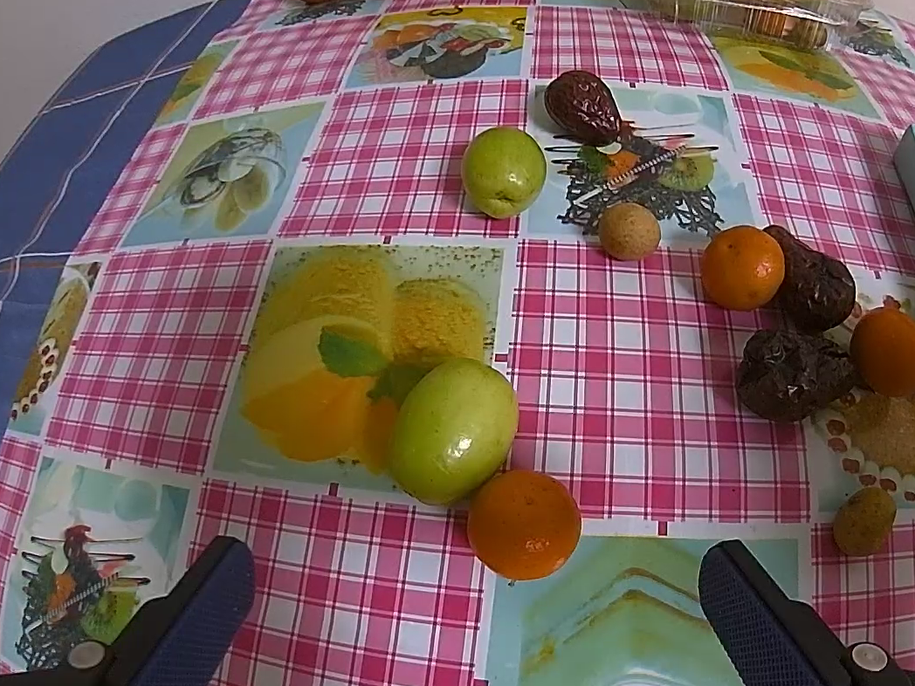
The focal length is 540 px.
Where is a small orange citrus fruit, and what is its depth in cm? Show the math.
Location: (523, 524)
Opposite edges: (478, 490), (568, 558)
Size in pixels = sqrt((568 - 478)**2 + (558 - 490)**2) = 113 px
True size ~ 3.5 cm
Distance = focal length * true size / size in pixels = 540 * 3.5 / 113 = 16.7 cm
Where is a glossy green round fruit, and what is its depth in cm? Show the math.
Location: (453, 430)
Opposite edges: (398, 486), (504, 379)
Size in pixels = sqrt((504 - 398)**2 + (486 - 379)**2) = 151 px
True size ~ 4.9 cm
Distance = focal length * true size / size in pixels = 540 * 4.9 / 151 = 17.5 cm
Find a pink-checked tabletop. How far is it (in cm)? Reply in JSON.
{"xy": [342, 607], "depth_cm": 17.8}
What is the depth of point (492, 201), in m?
0.225
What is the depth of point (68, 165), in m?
0.341
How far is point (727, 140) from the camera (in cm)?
25.2
